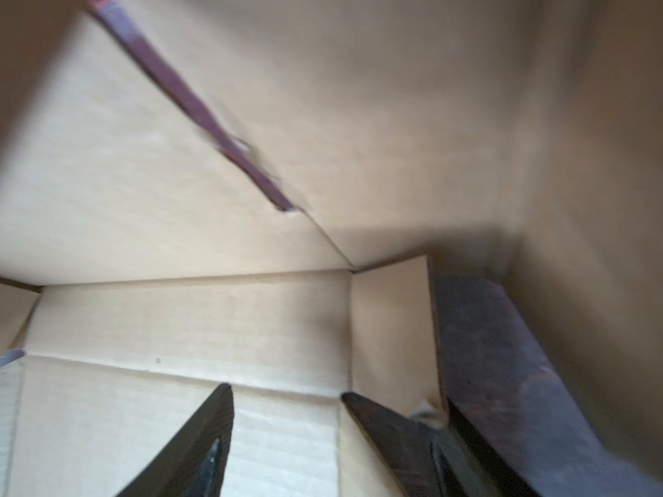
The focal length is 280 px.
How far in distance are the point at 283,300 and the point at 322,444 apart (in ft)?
0.20

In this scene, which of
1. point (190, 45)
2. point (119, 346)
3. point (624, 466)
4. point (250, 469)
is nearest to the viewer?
point (190, 45)

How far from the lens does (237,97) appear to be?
0.05 m

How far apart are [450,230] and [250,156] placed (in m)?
0.06

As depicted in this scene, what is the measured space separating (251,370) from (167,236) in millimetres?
74

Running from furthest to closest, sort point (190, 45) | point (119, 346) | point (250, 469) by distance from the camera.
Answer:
point (119, 346) → point (250, 469) → point (190, 45)

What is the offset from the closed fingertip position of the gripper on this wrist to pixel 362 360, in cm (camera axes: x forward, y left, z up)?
(1.8, -1.7, 0.6)

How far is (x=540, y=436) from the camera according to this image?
0.10 meters

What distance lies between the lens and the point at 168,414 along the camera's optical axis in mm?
153

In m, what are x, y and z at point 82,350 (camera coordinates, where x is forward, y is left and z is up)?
(0.190, 0.174, -0.067)

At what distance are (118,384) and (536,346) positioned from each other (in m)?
0.22

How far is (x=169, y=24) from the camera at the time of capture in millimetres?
40

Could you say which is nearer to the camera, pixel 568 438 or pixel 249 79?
pixel 249 79

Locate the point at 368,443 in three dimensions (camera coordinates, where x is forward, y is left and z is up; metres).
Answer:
(0.112, -0.014, -0.072)

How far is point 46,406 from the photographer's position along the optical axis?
197mm

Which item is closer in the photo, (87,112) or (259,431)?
(87,112)

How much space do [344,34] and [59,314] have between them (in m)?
0.28

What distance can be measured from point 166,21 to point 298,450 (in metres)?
0.14

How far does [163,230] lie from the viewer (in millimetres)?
101

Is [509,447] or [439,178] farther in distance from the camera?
[509,447]

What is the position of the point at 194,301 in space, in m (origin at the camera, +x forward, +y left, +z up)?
(0.157, 0.078, -0.028)

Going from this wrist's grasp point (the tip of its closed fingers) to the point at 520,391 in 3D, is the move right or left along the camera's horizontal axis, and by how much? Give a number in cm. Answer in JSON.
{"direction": "right", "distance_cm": 6.9}

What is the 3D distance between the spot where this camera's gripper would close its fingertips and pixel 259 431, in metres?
0.06

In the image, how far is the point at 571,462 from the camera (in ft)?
0.30

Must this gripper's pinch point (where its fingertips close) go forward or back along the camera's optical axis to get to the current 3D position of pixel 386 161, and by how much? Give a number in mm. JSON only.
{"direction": "back", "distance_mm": 35}

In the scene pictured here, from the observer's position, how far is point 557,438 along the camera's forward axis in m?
0.09

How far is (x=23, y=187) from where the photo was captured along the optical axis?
80 mm
